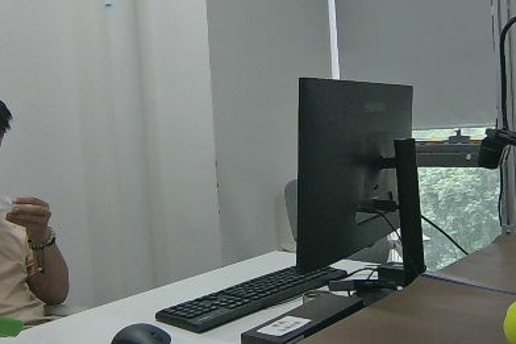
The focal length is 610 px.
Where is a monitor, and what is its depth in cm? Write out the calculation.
Pixel: (358, 169)
Edges: (360, 250), (363, 82)
Span in the image = sqrt((363 - 360)^2 + (250 - 82)^2) = 168 px
True span: about 31.3 cm
Depth = focal length * true span / span in the image = 610 * 31.3 / 168 = 113.6 cm
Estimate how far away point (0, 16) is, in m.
2.333
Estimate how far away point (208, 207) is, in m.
2.361
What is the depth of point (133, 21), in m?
2.459
